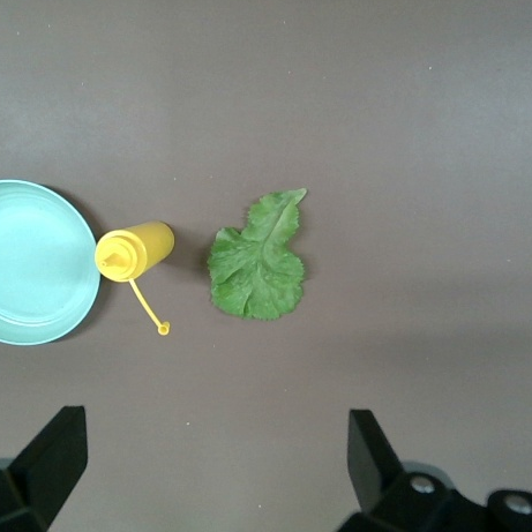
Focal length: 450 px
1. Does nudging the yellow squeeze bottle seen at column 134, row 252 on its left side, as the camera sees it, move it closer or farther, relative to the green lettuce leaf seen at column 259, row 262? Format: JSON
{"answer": "closer"}
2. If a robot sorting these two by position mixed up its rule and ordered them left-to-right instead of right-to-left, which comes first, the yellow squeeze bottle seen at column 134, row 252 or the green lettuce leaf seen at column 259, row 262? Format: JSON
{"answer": "the yellow squeeze bottle"}
